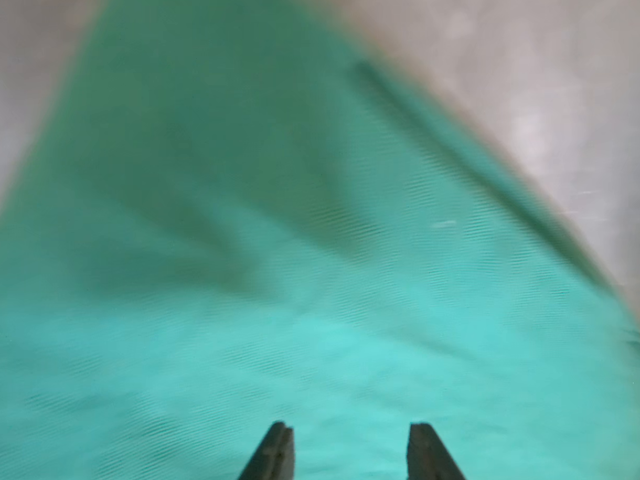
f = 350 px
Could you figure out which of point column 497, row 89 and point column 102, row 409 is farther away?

point column 497, row 89

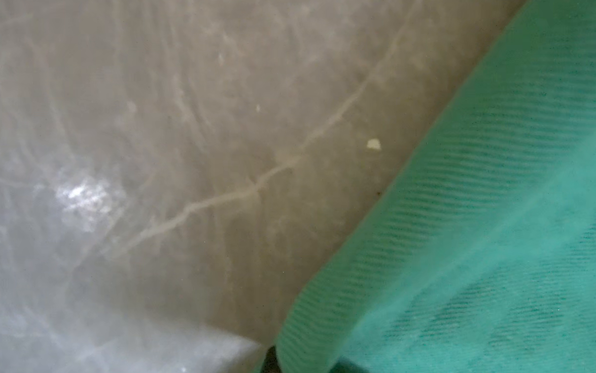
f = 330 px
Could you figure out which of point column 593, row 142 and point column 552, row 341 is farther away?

point column 552, row 341

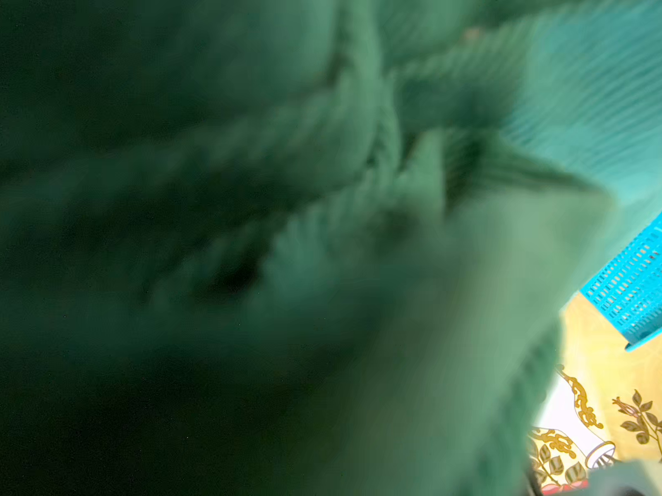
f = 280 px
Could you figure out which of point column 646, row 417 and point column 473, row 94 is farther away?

point column 646, row 417

